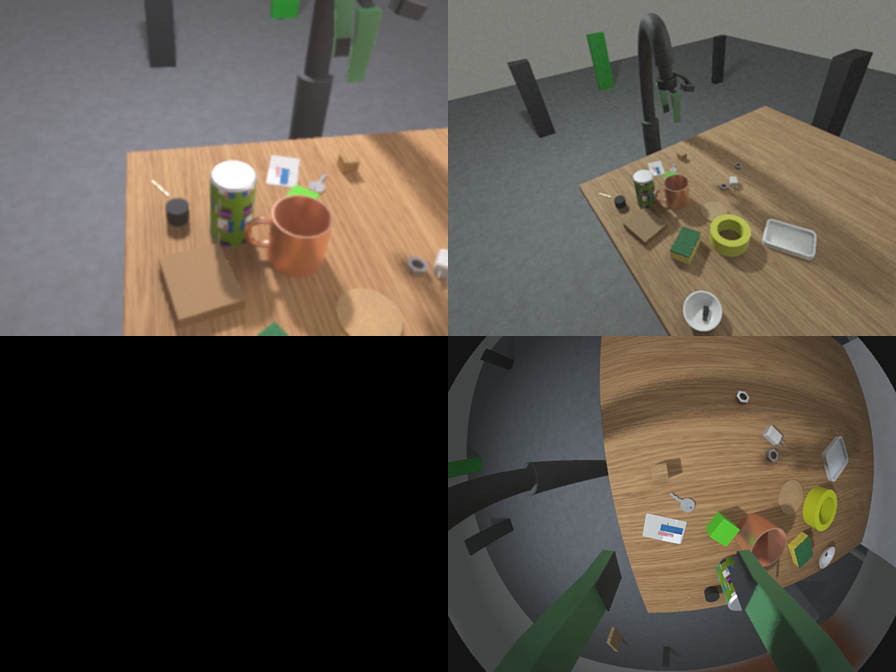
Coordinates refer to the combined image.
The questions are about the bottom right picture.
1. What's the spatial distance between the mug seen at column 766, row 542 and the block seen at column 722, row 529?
13.3 centimeters
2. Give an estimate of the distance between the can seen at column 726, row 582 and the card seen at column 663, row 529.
17.3 centimeters
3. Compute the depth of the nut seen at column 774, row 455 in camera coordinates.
27.5 centimeters
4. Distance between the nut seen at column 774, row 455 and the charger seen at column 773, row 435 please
4.6 centimeters
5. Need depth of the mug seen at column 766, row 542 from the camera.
30.4 centimeters
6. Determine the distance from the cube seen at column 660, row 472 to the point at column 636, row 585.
150.8 centimeters
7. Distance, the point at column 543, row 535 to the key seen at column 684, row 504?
183.6 centimeters
